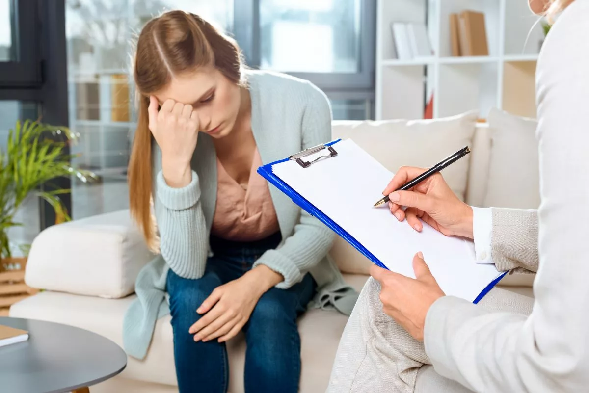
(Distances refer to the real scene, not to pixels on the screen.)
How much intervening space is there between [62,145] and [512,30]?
1951 mm

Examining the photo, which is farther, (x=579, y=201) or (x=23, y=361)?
(x=23, y=361)

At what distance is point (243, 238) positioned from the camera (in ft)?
5.26

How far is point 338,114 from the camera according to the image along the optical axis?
351 centimetres

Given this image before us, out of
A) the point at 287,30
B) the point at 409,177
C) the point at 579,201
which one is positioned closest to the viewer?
the point at 579,201

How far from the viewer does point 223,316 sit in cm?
133

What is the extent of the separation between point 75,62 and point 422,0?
1720 mm

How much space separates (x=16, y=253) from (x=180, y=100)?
1.78 m

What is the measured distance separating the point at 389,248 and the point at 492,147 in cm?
101

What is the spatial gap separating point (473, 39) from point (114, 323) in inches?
85.0

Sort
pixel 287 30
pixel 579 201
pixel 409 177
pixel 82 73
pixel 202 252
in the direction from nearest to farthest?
pixel 579 201 → pixel 409 177 → pixel 202 252 → pixel 82 73 → pixel 287 30

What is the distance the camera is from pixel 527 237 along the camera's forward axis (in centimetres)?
101

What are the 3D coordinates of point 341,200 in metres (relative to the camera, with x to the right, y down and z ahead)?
(0.07, 0.01, 1.00)

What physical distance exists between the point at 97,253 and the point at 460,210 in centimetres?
98

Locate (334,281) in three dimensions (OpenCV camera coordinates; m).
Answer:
(0.10, 0.21, 1.62)

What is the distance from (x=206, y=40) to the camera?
141 centimetres

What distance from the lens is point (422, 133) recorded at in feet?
6.15

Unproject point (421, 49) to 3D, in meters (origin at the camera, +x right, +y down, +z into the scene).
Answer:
(0.63, -0.73, 3.23)

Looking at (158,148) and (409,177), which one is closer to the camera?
(409,177)

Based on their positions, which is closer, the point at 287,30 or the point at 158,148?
the point at 158,148

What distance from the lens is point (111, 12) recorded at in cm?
292

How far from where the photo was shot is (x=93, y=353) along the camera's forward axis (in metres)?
1.23

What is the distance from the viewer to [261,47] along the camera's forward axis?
3375mm
